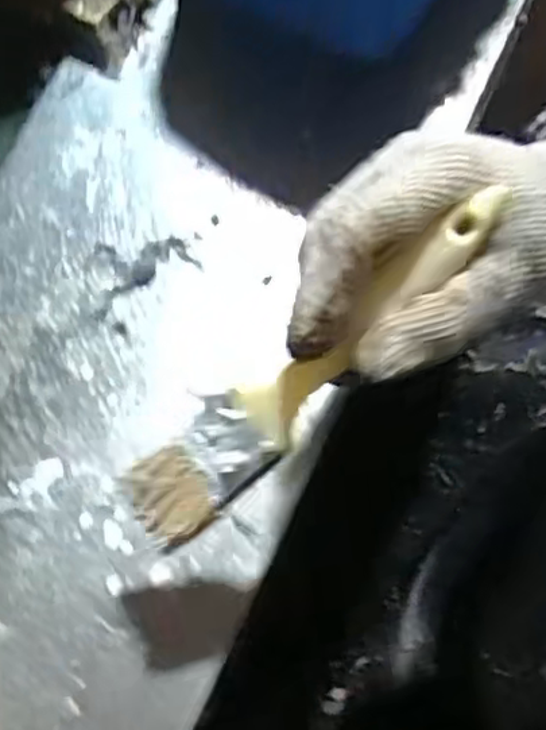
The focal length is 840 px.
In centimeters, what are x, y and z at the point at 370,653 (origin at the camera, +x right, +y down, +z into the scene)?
(7.0, 20.9, 59.0)

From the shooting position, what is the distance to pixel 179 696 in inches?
14.03

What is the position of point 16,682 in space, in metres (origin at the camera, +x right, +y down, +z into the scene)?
(-0.114, 0.141, 0.359)

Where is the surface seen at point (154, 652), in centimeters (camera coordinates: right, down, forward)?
(-5.3, 12.7, 35.9)

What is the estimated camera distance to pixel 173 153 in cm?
46.3

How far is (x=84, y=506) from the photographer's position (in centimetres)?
38.8

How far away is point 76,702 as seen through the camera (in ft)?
1.170

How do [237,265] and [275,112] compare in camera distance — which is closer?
[237,265]

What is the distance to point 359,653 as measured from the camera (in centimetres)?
59.1

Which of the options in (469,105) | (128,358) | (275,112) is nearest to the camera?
(128,358)

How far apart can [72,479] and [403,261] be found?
0.195 metres

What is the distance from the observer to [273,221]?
17.33 inches

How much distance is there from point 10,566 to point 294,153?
308 mm

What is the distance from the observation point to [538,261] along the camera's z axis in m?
0.305

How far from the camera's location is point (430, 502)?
1.991ft

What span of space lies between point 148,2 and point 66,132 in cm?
9.0

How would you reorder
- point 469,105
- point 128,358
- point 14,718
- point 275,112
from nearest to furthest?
point 14,718, point 128,358, point 469,105, point 275,112

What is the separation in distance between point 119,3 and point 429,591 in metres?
0.410

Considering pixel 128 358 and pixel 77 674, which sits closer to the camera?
pixel 77 674

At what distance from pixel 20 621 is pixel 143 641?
0.058 m

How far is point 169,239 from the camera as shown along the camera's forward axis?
437 millimetres

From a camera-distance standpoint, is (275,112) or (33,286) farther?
(275,112)

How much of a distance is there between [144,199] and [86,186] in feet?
0.128
